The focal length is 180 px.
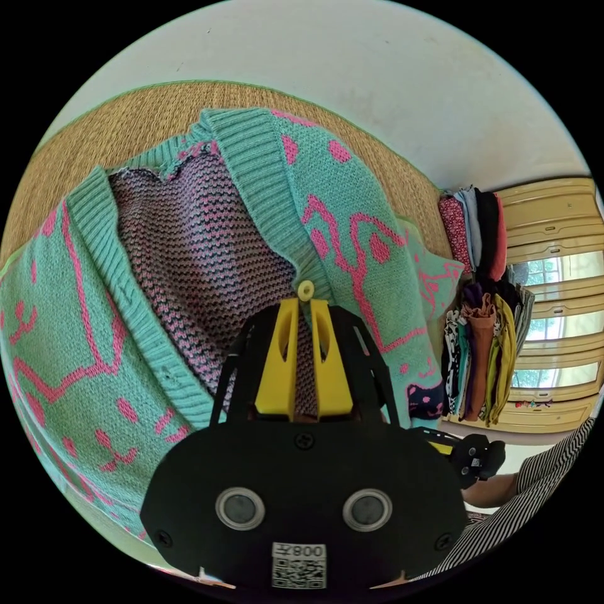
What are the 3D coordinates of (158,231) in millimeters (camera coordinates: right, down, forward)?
(-105, -56, 95)

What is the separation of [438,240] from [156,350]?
0.671 m

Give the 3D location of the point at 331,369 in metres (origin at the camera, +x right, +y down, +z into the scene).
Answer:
(0.012, 0.028, 0.077)

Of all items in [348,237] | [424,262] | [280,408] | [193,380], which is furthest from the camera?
[424,262]

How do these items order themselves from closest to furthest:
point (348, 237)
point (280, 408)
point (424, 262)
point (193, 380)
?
1. point (280, 408)
2. point (193, 380)
3. point (348, 237)
4. point (424, 262)

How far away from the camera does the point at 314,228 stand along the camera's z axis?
140 mm

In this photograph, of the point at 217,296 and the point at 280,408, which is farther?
the point at 217,296

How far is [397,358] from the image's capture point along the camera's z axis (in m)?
0.175

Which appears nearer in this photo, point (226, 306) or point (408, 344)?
point (226, 306)

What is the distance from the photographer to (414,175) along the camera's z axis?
0.409 m

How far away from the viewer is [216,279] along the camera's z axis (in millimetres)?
112

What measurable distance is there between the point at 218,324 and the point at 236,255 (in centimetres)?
4.9

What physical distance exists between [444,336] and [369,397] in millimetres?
503

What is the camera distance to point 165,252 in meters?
0.097

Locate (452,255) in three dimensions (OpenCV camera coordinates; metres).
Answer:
(0.563, -0.200, 0.521)

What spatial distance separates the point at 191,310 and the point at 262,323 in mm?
49

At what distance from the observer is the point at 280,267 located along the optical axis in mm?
141

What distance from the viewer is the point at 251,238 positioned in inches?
4.87

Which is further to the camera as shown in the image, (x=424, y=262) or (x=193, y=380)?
(x=424, y=262)

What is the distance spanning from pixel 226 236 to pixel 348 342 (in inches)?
4.07

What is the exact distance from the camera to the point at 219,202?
0.338 feet

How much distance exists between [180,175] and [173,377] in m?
0.156

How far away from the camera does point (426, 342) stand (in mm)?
190
